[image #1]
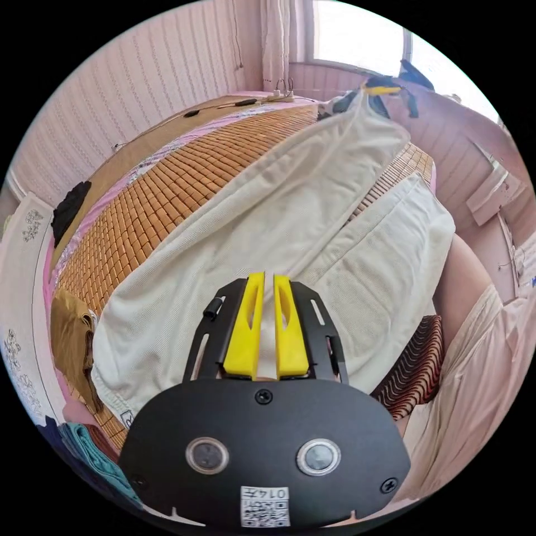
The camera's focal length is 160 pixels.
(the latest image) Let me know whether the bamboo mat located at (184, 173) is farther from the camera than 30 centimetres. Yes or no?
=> yes
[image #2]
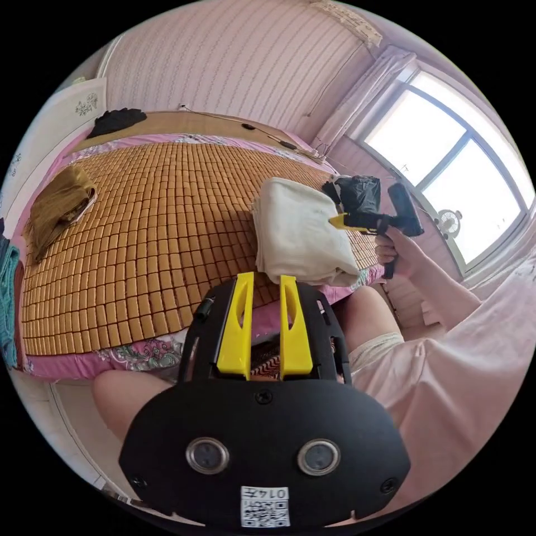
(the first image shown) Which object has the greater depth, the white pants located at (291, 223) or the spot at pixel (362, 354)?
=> The white pants located at (291, 223) is farther.
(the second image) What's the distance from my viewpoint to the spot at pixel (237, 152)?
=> Roughly 62.7 centimetres from the viewpoint.
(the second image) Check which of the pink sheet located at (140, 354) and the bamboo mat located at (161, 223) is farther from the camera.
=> The bamboo mat is the more distant one.
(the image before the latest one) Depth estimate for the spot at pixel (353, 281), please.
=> The spot at pixel (353, 281) sits about 22.4 centimetres away.
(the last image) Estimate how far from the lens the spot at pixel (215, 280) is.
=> Roughly 29.6 centimetres.
